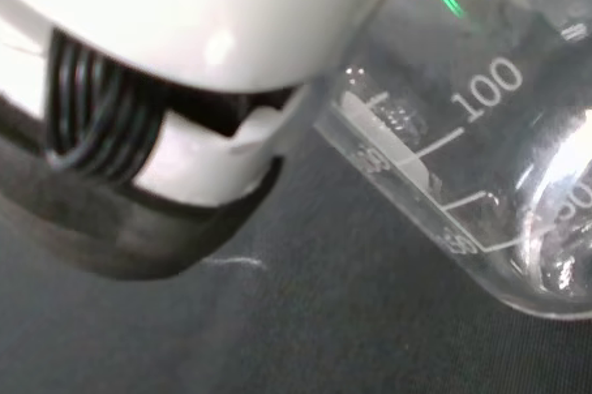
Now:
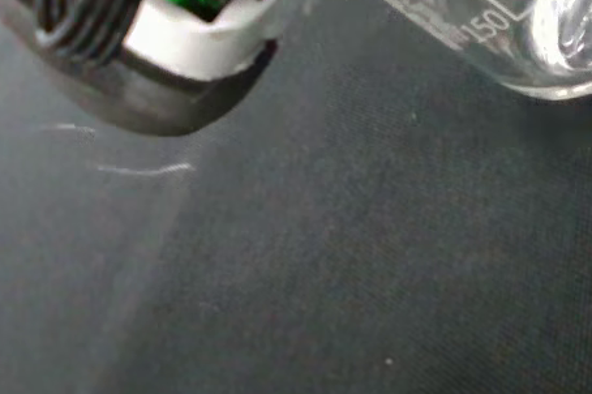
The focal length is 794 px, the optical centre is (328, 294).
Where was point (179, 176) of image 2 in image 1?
[248, 272]
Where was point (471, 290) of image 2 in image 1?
out of view
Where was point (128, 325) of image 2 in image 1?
out of view
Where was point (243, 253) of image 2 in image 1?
[314, 361]
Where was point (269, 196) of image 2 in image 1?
[341, 305]
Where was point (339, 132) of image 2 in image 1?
[413, 249]
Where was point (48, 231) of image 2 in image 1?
[113, 310]
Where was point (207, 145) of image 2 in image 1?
[277, 244]
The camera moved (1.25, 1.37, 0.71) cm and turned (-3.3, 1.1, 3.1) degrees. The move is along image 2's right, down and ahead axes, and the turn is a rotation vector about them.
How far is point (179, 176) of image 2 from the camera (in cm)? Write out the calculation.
Match in image 1: (248, 272)
Lens distortion: small
With the camera's turn undone = (248, 272) rotated by (3.3, -1.1, -3.1) degrees = (230, 231)
Shift in y = 231 − 176 = 55 px
Pixels from centre = 231 − 294 = -63 px
Depth = (focal length × move down − pixels from centre × move ahead) / shift = (794 × 1.37 − (-63) × 0.71) / 55 = (1087.78 − (-44.73)) / 55 = 1132.51 / 55 = 20.6 cm
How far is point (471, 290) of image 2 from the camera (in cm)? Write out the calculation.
Match in image 1: out of view, so can't triangulate
Depth by eye ≈ 12.5 cm
